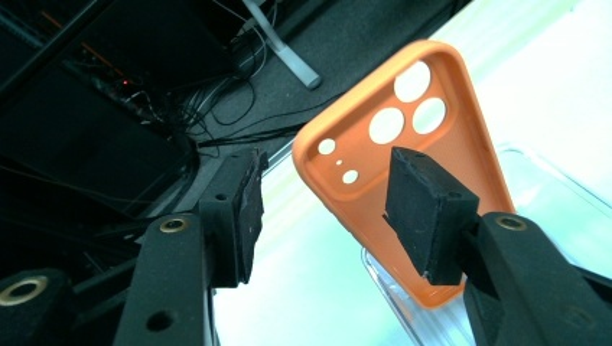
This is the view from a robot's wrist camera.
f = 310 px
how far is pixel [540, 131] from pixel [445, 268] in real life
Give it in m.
roughly 0.199 meters
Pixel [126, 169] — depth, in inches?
roughly 49.0 inches
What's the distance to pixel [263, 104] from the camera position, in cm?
roughly 145.0 centimeters
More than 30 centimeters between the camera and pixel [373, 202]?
no
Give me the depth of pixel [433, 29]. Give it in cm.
roughly 118.5 centimeters
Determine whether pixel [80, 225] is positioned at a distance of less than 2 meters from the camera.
yes
